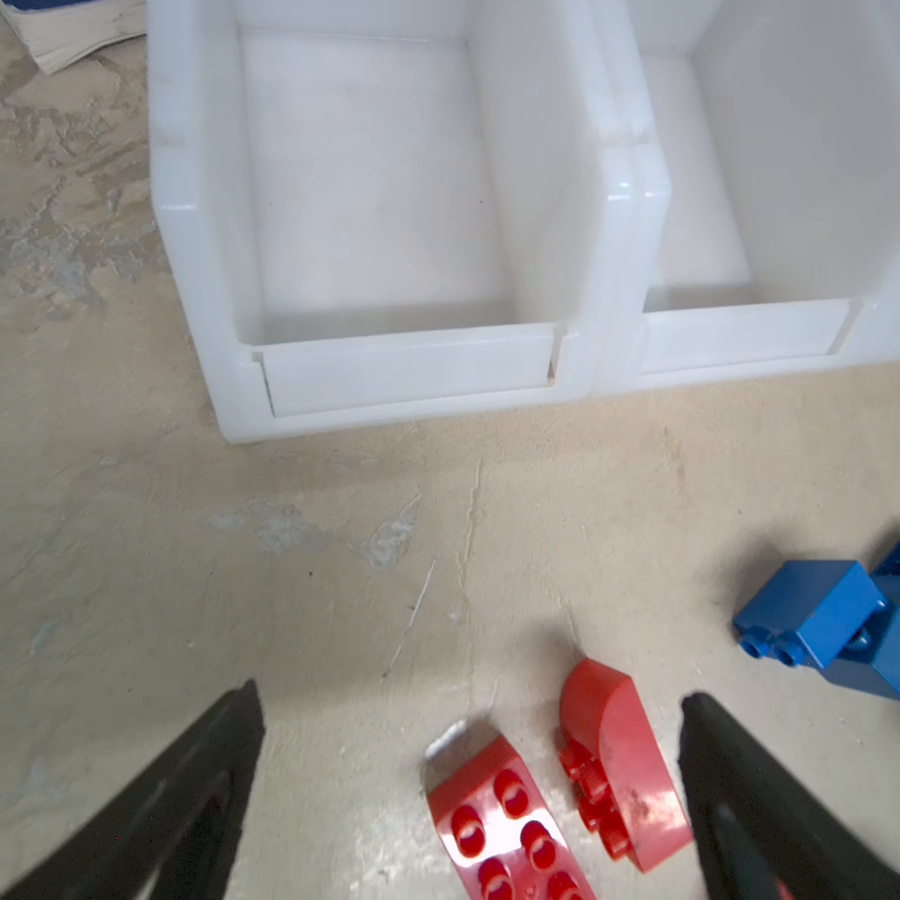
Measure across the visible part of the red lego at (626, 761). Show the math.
Real span ~ 2.9 cm
Edges: (573, 783), (659, 748)
Apparent span = sqrt((659 - 573)**2 + (783 - 748)**2) = 93 px
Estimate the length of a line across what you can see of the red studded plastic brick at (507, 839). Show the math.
Real span ~ 3.1 cm
Edges: (456, 866), (551, 816)
Apparent span = sqrt((551 - 456)**2 + (866 - 816)**2) = 107 px
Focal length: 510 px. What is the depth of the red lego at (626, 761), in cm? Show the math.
Depth = focal length * real span / apparent span = 510 * 2.9 / 93 = 15.9 cm
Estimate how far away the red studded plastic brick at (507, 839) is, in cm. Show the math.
Depth = focal length * real span / apparent span = 510 * 3.1 / 107 = 14.8 cm
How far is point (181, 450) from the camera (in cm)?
17.2
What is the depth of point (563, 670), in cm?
18.4
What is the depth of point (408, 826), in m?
0.164
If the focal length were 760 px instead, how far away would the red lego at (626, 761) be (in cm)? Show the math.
Depth = focal length * real span / apparent span = 760 * 2.9 / 93 = 23.7 cm
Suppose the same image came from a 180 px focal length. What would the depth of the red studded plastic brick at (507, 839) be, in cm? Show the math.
Depth = focal length * real span / apparent span = 180 * 3.1 / 107 = 5.2 cm
